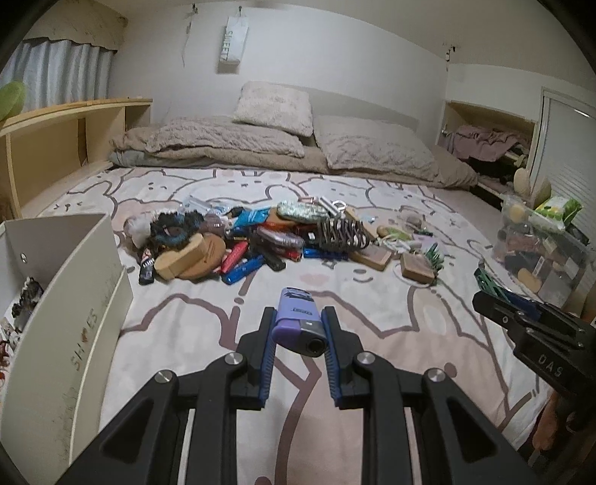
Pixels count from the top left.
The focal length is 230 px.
Q1. Say the depth of pixel x=341, y=153.
A. 96.9 cm
B. 296.7 cm
C. 169.5 cm
A1. A

Q2. Which has the lower depth value, pixel x=195, y=311 or pixel x=209, y=242?
A. pixel x=195, y=311
B. pixel x=209, y=242
A2. A

Q3. Looking from the camera, how much further away is pixel x=284, y=171 than pixel x=222, y=383?
A. 84.4 cm
B. 44.1 cm
A3. A

Q4. how far pixel x=477, y=160 from pixel x=307, y=271
A. 15.1 cm
B. 69.3 cm
C. 32.3 cm
D. 148.6 cm
A4. D

Q5. Based on this photo, what's the distance between pixel x=209, y=242 and pixel x=284, y=171?
A. 61.6 cm
B. 30.6 cm
C. 15.2 cm
D. 7.6 cm
A5. A

Q6. How far away does pixel x=307, y=271 sit from the point where this was shot?
A. 37.3 cm
B. 54.5 cm
A6. A

